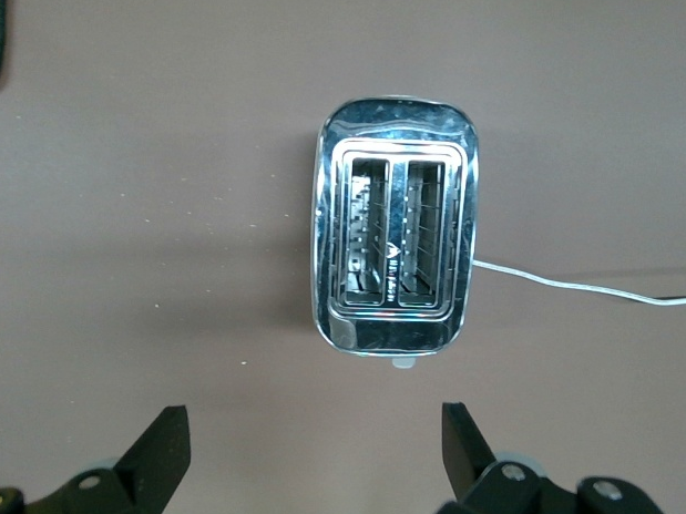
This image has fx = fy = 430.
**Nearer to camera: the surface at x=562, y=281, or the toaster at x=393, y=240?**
toaster at x=393, y=240

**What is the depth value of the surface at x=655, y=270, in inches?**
23.6

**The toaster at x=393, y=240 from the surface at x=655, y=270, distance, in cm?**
43.9

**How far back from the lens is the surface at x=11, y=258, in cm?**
57.5

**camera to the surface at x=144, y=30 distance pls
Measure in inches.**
21.1

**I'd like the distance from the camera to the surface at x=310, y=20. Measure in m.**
0.539

